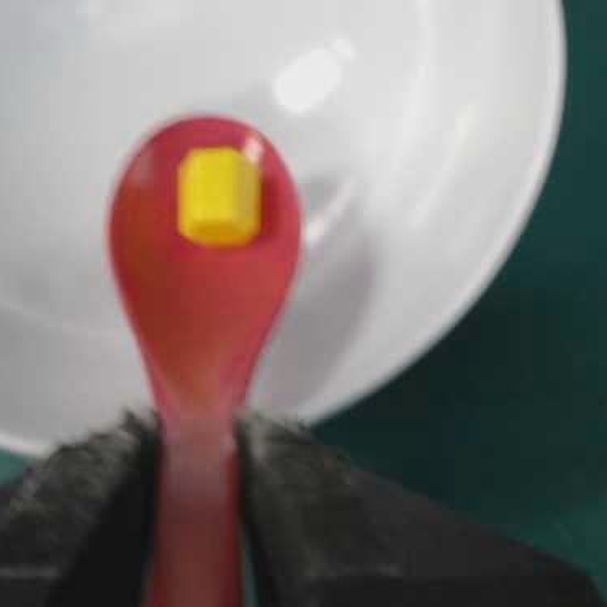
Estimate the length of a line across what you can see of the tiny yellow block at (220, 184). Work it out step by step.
True size ≈ 1.8 cm
Edge pixels: (218, 248), (222, 148)
Apparent size = √((222 − 218)² + (248 − 148)²) = 100 px
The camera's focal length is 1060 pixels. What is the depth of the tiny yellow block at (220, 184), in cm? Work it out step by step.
Depth = focal length × true size ÷ apparent size = 1060 × 1.8 ÷ 100 = 19.1 cm
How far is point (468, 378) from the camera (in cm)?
23.7
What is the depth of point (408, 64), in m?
0.23
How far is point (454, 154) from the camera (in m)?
0.21
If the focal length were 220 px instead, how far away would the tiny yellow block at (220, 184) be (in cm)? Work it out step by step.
Depth = focal length × true size ÷ apparent size = 220 × 1.8 ÷ 100 = 4.0 cm
